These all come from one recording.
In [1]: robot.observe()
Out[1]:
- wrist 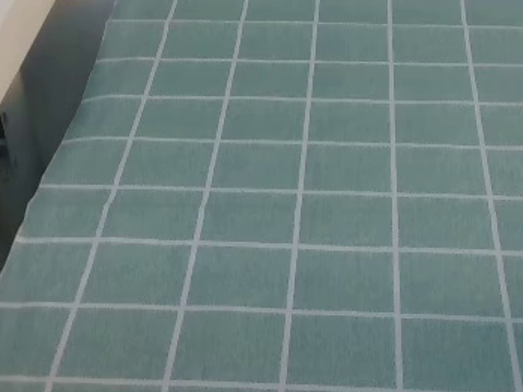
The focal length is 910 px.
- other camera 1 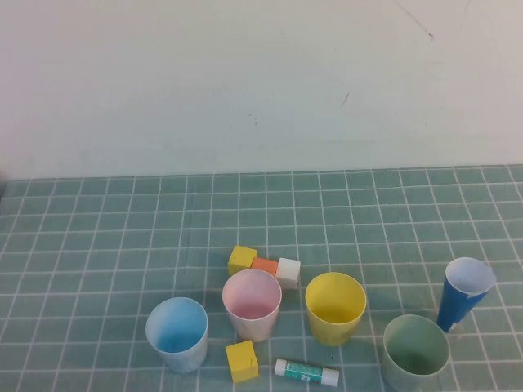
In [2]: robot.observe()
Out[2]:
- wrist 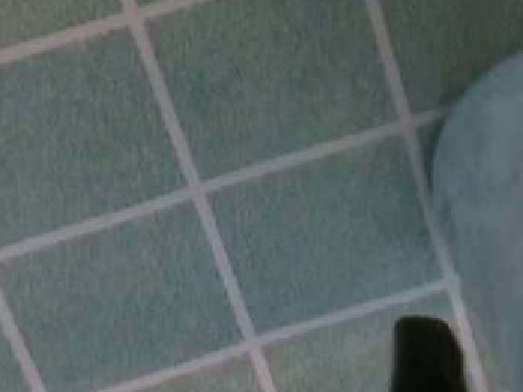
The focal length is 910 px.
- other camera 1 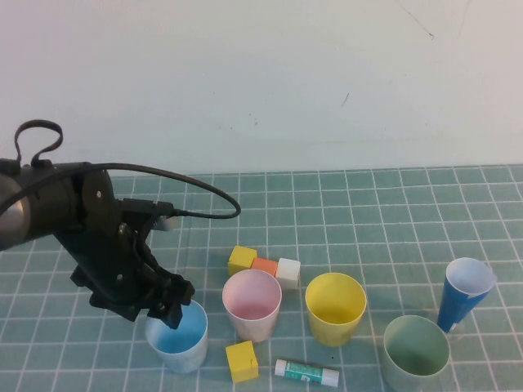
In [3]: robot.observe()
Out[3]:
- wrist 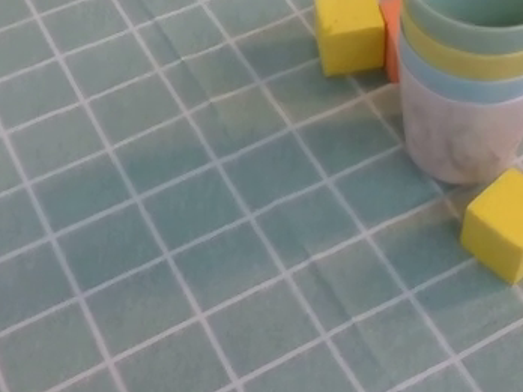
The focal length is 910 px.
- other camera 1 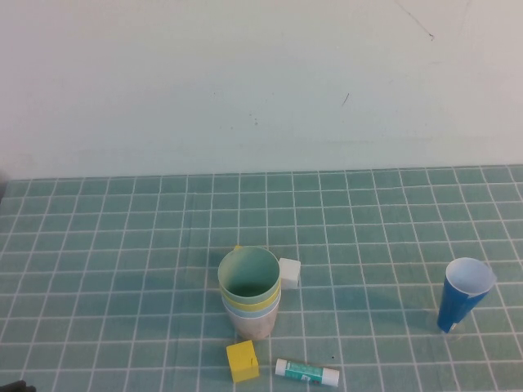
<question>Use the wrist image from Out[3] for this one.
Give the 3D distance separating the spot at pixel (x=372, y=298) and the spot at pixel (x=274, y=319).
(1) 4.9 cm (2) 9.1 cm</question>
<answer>1</answer>
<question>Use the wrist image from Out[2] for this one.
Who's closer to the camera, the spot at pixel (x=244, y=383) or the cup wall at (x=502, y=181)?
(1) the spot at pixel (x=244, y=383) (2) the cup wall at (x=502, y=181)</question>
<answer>2</answer>
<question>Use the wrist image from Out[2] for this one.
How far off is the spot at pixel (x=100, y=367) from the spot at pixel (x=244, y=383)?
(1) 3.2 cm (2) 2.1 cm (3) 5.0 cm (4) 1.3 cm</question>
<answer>1</answer>
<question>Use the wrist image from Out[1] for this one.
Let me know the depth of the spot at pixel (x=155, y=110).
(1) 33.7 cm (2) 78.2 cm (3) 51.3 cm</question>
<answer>3</answer>
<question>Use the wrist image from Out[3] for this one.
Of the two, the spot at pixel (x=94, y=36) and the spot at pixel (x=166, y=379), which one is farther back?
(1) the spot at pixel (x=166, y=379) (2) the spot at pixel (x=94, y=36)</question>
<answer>2</answer>
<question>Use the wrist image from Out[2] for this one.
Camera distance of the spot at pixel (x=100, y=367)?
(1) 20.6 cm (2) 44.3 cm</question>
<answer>1</answer>
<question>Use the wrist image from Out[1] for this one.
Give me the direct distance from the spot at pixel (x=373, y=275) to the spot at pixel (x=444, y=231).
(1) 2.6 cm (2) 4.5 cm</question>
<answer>2</answer>
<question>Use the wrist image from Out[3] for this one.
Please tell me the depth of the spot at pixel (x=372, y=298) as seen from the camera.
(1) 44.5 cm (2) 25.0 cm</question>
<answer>1</answer>
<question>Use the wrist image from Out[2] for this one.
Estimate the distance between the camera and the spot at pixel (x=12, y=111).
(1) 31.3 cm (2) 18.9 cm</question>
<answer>2</answer>
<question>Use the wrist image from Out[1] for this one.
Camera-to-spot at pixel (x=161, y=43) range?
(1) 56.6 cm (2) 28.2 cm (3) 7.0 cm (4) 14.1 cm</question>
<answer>1</answer>
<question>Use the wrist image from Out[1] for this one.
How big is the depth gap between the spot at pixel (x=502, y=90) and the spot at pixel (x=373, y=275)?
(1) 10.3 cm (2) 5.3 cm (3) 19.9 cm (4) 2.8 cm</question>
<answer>1</answer>
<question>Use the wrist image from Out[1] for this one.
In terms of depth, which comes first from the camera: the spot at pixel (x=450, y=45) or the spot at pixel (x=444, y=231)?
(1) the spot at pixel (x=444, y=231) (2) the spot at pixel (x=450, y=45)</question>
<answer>1</answer>
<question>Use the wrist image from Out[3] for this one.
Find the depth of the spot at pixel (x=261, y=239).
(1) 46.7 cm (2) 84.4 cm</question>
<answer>1</answer>
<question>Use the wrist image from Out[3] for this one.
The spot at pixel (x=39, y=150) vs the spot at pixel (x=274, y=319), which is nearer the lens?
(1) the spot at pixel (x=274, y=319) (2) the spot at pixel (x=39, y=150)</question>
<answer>1</answer>
